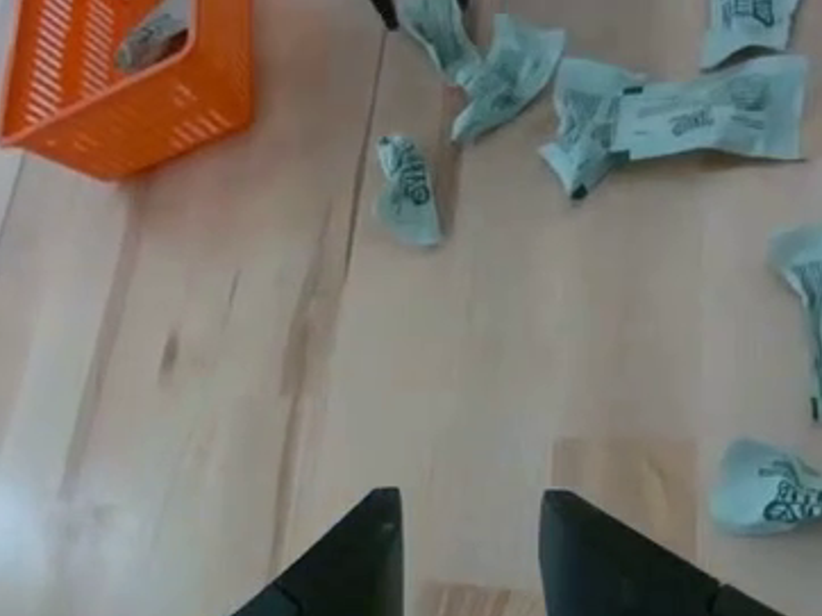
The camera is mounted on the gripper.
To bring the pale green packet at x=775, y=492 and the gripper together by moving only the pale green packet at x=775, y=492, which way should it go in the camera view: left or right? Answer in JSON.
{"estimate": "left"}
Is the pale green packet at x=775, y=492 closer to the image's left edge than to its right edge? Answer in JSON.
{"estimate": "no"}
